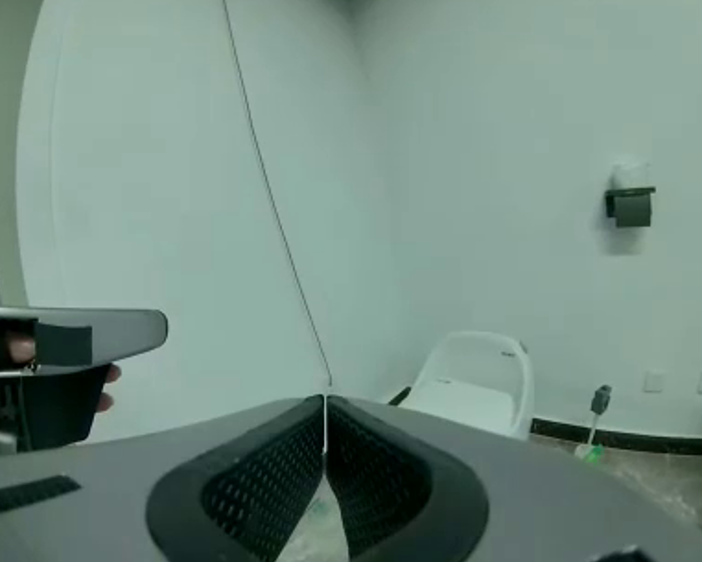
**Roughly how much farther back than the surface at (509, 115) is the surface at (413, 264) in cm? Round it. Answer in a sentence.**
The surface at (413, 264) is farther by 50 centimetres.

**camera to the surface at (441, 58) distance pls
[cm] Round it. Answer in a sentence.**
The depth is 107 centimetres.

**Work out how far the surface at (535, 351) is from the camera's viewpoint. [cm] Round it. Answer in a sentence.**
I'd say 115 centimetres.

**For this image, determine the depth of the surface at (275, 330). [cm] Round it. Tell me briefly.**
Approximately 97 centimetres.

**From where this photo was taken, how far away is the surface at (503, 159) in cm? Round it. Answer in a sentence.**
The surface at (503, 159) sits about 105 centimetres away.

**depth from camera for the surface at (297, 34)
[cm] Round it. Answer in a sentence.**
I'd estimate 100 centimetres.

